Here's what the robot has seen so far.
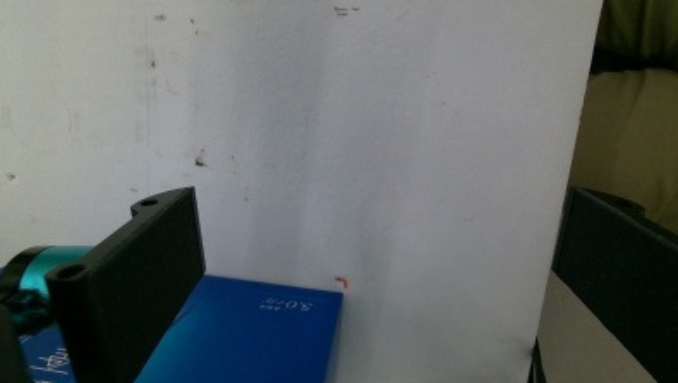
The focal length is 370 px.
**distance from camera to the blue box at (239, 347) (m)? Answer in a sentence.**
Seen from the camera, the blue box at (239, 347) lies at a depth of 0.208 m.

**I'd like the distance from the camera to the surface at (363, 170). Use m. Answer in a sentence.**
The camera sees the surface at (363, 170) at a depth of 0.262 m.

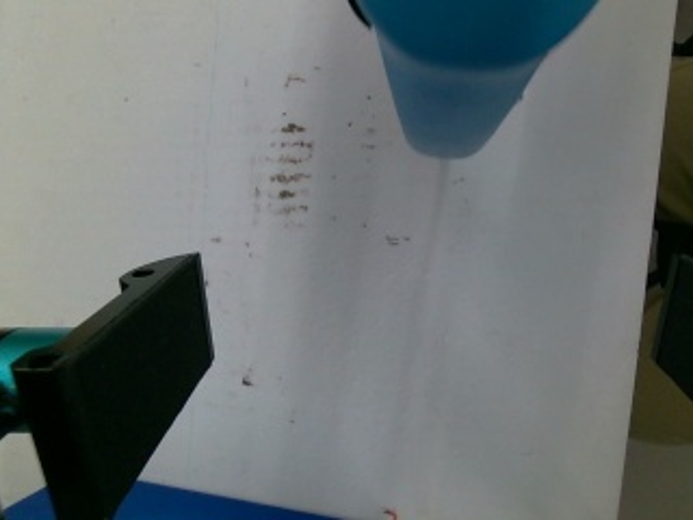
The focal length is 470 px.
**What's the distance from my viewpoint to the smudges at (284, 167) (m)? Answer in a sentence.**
Relative to the camera, the smudges at (284, 167) sit at a depth of 0.332 m.

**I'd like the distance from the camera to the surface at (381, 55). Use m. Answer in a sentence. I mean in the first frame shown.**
The distance between the camera and the surface at (381, 55) comes out to 0.248 m.

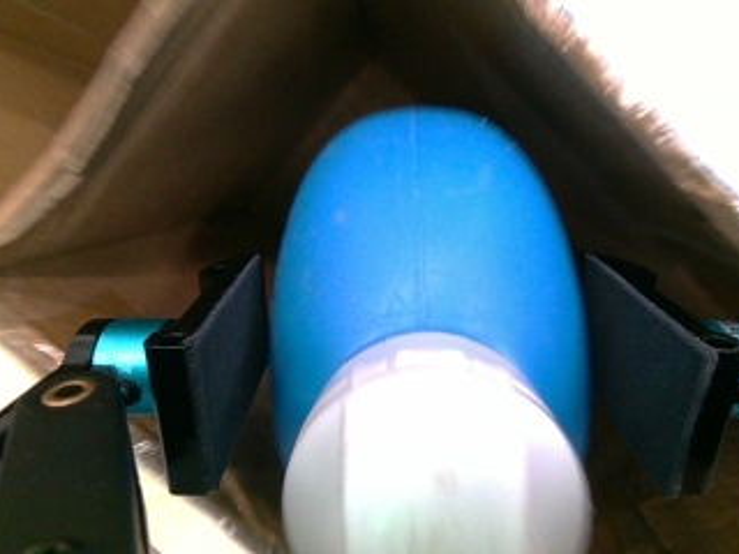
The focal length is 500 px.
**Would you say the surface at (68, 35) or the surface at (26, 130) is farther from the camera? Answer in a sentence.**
For the surface at (68, 35) versus the surface at (26, 130), the deeper object is the surface at (68, 35).

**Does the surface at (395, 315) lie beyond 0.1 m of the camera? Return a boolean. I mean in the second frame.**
true

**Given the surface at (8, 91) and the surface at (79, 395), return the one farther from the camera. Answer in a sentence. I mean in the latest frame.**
Between the surface at (8, 91) and the surface at (79, 395), the object deeper in the scene is the surface at (8, 91).

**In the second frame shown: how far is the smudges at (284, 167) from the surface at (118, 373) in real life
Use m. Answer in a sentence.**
Measured in 3D, the distance from the surface at (118, 373) to the smudges at (284, 167) is 0.271 m.

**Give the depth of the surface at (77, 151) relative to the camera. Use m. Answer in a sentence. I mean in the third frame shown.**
In camera coordinates, the surface at (77, 151) has a depth of 0.098 m.

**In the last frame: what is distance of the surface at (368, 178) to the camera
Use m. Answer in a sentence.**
From the lens, the surface at (368, 178) is about 0.089 m away.

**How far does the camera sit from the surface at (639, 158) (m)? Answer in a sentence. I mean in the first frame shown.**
The range from the camera to the surface at (639, 158) is 0.361 m.

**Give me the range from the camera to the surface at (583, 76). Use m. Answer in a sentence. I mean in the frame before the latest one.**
The depth at the surface at (583, 76) is 0.283 m.

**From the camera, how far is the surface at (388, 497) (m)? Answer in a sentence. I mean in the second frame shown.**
The estimated depth of the surface at (388, 497) from the camera is 0.319 m.

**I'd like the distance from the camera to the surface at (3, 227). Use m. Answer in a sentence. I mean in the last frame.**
The image puts the surface at (3, 227) at a depth of 0.097 m.

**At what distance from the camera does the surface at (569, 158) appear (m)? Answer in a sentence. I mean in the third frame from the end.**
Relative to the camera, the surface at (569, 158) sits at a depth of 0.246 m.

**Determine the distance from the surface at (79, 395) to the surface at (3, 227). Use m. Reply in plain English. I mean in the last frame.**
Straight-line distance, the surface at (79, 395) to the surface at (3, 227): 0.052 m.

